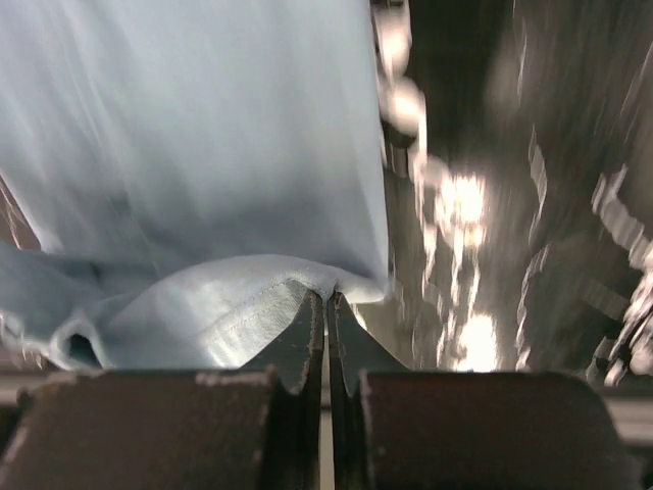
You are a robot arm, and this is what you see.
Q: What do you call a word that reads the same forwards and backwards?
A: A palindrome
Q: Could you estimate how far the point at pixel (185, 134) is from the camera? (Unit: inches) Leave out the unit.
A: 8.2
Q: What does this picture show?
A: A dark two-fingered gripper pinches the edge of a pale blue-grey cloth above a dark, shiny surface.
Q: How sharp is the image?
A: Blurry, with streaks of motion blur
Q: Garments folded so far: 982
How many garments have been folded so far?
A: 982 garments
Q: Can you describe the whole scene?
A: A pale blue-grey piece of fabric fills much of the left side, with its lower edge gathered between the tips of a dark gripper. To the right is a dark, glossy area with bright reflections and streaky light marks. Much of the view is smeared by motion.
